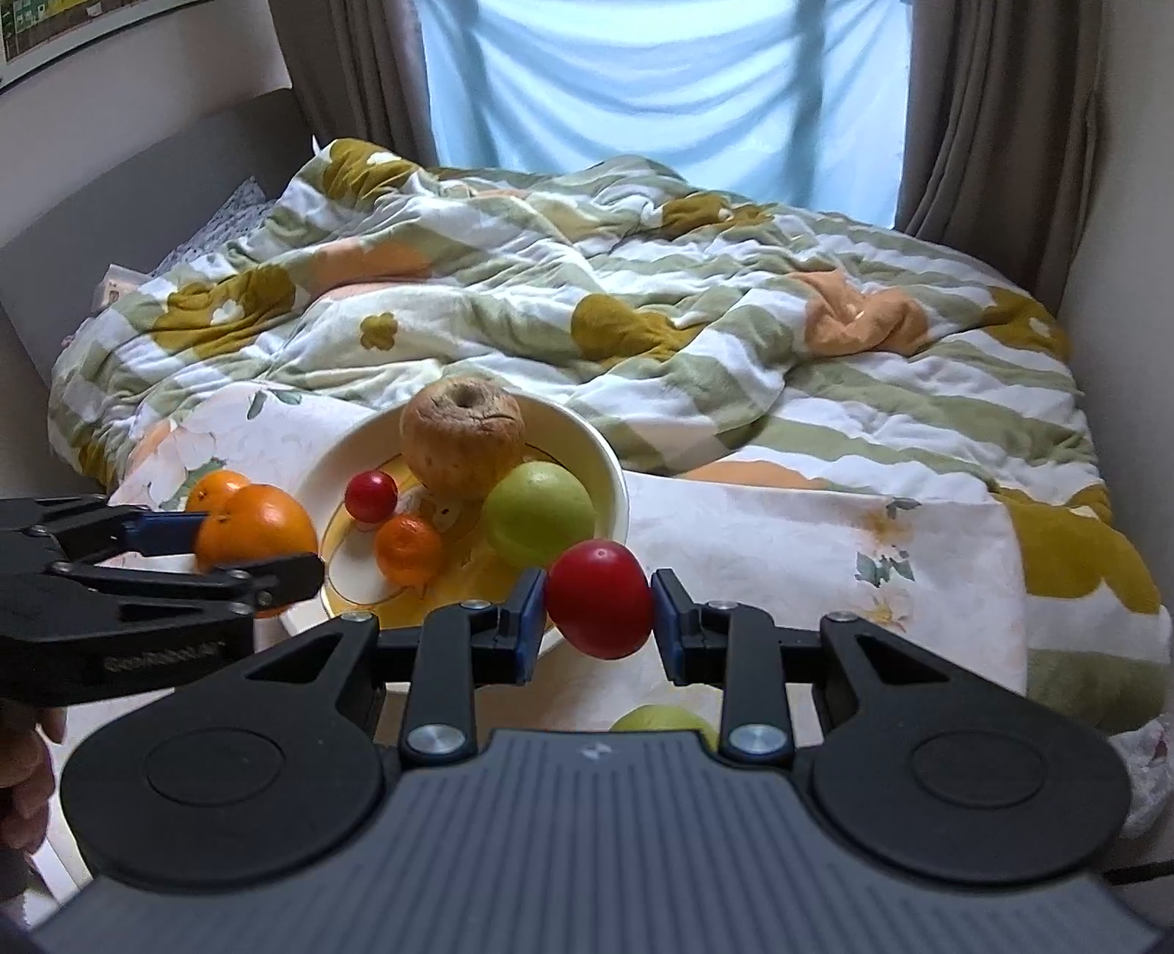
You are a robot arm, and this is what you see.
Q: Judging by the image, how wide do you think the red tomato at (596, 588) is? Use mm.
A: Around 25 millimetres.
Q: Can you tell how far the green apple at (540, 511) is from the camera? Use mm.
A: Around 252 millimetres.
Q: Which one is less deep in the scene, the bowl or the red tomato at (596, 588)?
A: The red tomato.
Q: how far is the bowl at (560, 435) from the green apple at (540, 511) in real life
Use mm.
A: Around 80 millimetres.
